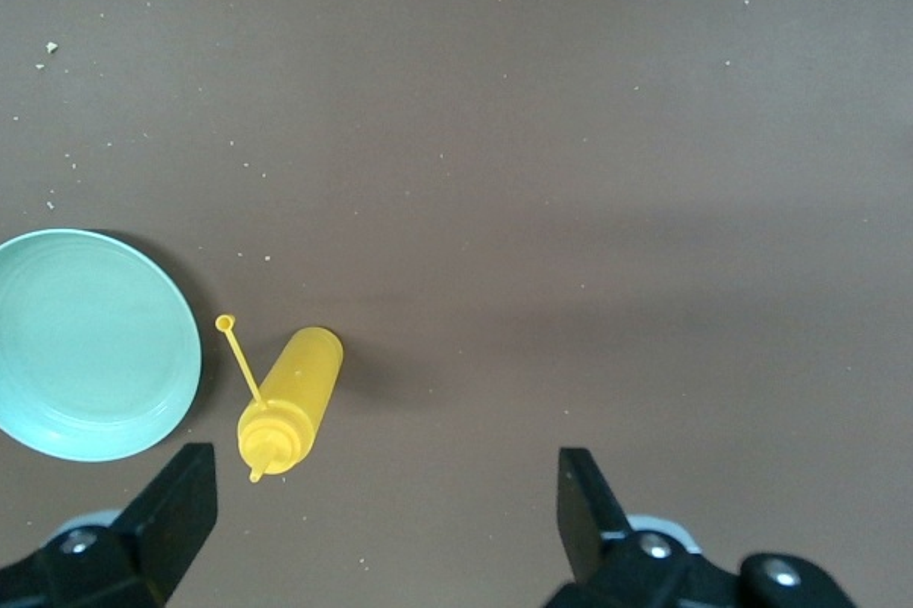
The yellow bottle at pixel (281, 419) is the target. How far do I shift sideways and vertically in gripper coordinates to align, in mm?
78 mm to the left; 65 mm down
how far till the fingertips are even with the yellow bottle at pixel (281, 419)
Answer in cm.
~18.2 cm
